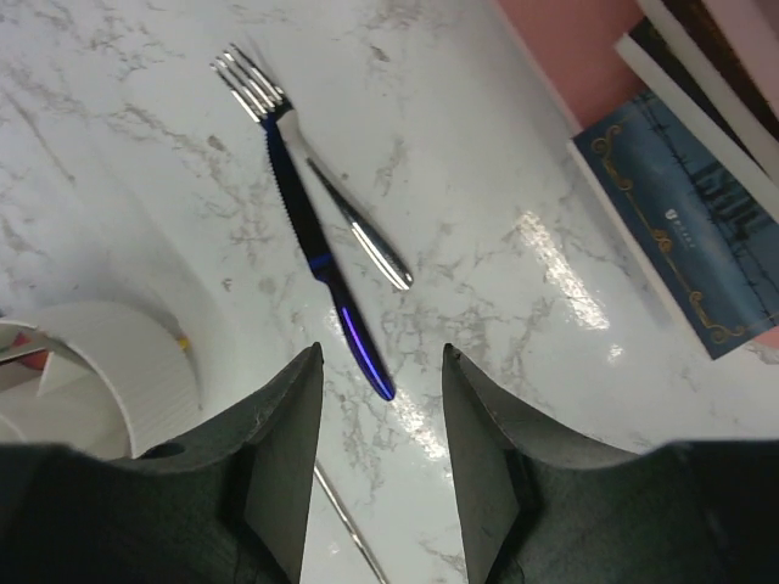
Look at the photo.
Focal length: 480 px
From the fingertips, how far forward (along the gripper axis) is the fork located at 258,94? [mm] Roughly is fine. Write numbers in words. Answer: two hundred thirty-two millimetres
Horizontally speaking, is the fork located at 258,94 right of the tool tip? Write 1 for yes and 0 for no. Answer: 0
